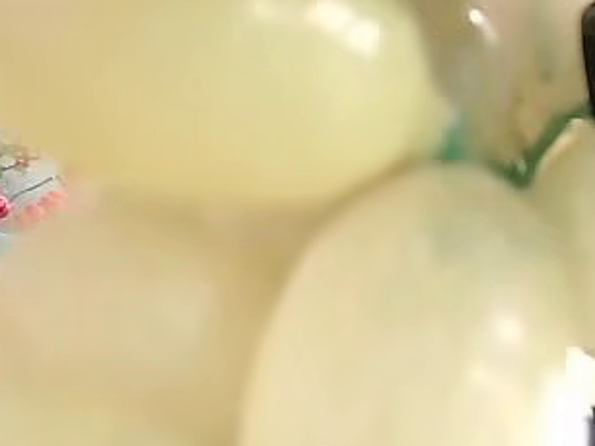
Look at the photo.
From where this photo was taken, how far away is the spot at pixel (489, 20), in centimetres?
The depth is 6.8 centimetres.
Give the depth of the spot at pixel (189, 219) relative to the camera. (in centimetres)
The spot at pixel (189, 219) sits about 6.2 centimetres away.
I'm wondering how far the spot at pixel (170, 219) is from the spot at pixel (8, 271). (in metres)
approx 0.020 metres
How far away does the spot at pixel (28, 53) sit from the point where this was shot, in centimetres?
5.6 centimetres, roughly.
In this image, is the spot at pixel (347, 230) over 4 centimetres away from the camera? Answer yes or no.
yes
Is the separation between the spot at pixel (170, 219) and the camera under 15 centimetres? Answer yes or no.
yes
